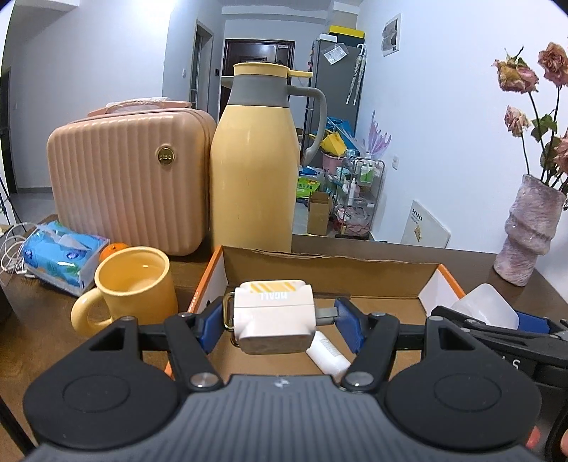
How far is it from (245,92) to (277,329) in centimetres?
31.6

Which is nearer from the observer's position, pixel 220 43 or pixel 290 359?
pixel 290 359

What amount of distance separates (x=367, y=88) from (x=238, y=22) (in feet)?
9.436

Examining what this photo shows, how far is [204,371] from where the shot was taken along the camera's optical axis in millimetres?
63

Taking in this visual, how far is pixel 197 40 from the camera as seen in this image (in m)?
2.811

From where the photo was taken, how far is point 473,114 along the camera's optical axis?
0.838m

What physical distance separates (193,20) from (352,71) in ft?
6.527

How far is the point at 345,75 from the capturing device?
2421mm

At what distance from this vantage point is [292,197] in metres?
0.415

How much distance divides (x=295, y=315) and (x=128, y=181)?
0.343m

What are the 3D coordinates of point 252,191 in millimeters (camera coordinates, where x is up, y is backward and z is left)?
(65, -368, 42)

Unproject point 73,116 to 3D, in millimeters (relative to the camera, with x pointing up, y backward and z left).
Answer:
(1379, -2075, 2381)

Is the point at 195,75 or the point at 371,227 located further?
the point at 195,75

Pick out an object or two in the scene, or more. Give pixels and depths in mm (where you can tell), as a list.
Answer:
- open cardboard box (330,272): 364 mm
- orange (114,249)
- blue tissue pack (60,256): 284 mm
- yellow mug (131,287)
- peach case (127,177): 342 mm
- white tube (326,356): 254 mm

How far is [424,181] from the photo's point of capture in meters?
1.301

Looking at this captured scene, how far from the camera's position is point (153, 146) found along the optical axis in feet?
1.063

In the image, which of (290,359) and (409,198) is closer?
(290,359)

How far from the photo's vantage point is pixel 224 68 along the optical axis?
12.573 feet
